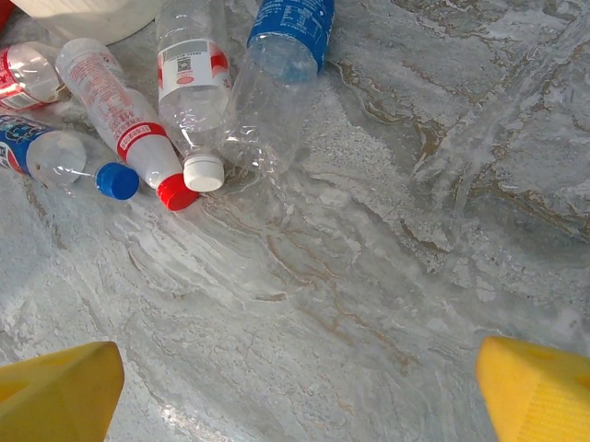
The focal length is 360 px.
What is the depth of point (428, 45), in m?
0.306
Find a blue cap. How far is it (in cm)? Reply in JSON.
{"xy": [117, 180], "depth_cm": 30.2}
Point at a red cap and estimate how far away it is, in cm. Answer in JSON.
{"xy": [175, 191], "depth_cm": 29.9}
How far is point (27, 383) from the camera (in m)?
0.070
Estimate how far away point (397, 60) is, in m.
0.310
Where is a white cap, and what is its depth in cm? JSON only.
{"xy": [203, 171], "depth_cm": 28.3}
